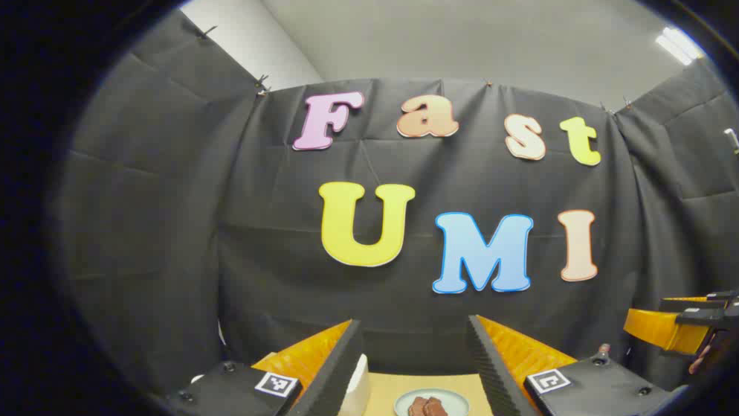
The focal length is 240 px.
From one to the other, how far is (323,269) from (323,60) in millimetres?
2654

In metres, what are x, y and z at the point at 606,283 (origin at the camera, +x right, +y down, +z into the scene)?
(0.826, 0.304, 0.479)

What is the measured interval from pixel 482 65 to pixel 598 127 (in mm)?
1814

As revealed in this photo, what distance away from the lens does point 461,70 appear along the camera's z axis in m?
2.056

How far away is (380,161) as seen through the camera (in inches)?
35.70

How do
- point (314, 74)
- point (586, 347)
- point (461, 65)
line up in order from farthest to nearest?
point (314, 74)
point (461, 65)
point (586, 347)

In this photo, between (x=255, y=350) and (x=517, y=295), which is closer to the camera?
(x=517, y=295)

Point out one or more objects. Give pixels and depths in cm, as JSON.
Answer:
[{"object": "white rice cooker", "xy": [355, 388], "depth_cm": 40.9}]

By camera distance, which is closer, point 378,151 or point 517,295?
point 517,295

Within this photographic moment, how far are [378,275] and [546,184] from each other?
0.736 meters

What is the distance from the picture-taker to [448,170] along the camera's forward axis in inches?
32.63

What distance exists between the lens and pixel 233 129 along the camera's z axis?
1.012 metres

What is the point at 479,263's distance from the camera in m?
0.714

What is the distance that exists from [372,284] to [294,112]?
3.161 ft

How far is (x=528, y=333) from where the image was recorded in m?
0.591

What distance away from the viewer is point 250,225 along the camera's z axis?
3.011 ft

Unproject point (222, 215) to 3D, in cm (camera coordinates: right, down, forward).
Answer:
(-68.7, 3.1, 95.0)

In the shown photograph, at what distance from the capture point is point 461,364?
2.133 ft
